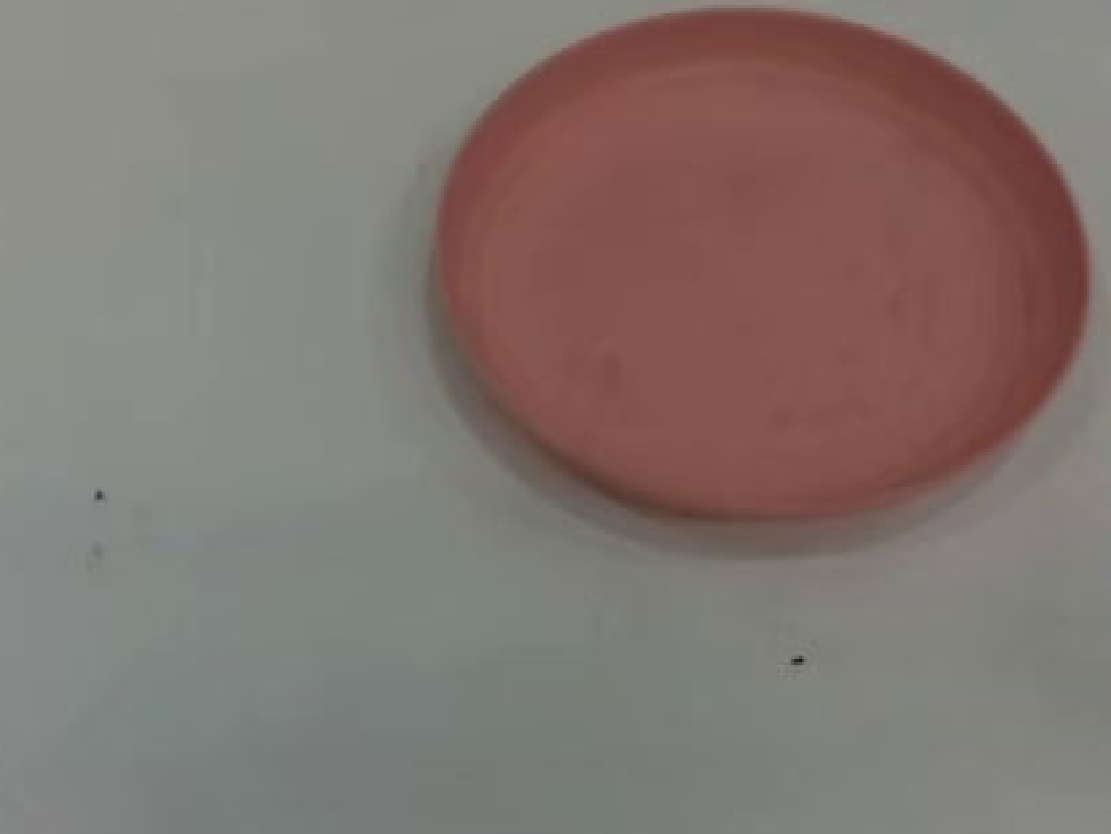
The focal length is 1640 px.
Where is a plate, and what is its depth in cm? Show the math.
Position in the image: (762, 256)
Endpoints: (434, 264), (1090, 264)
Size in pixels = 1090 - 434 = 656 px
Real size ≈ 19.6 cm
Depth = focal length × real size / size in pixels = 1640 × 19.6 / 656 = 49.0 cm
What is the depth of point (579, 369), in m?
0.48
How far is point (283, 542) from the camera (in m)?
0.48
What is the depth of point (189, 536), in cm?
47.9
